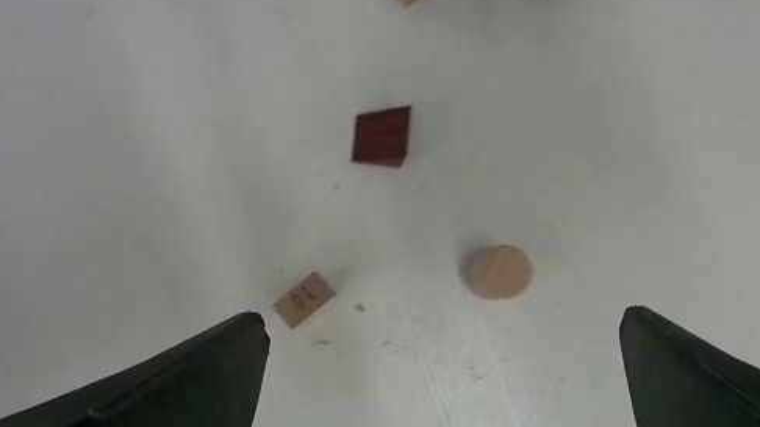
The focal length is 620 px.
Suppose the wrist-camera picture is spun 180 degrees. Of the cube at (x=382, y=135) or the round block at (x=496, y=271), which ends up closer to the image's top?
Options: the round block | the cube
the round block
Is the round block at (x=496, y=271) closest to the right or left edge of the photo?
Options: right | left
right
